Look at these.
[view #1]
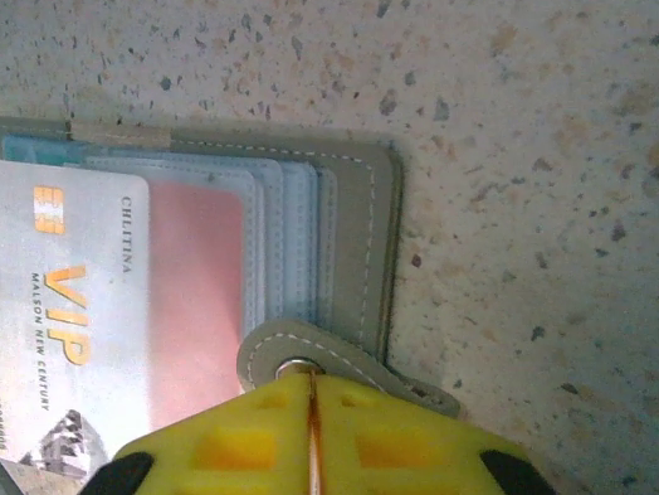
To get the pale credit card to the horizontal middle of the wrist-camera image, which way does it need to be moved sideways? right
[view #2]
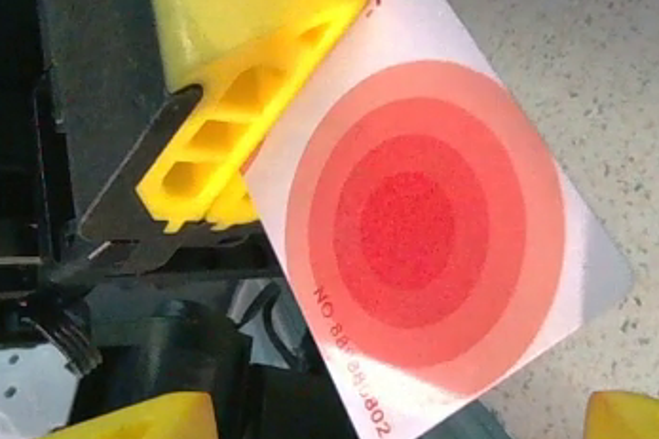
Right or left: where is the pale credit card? right
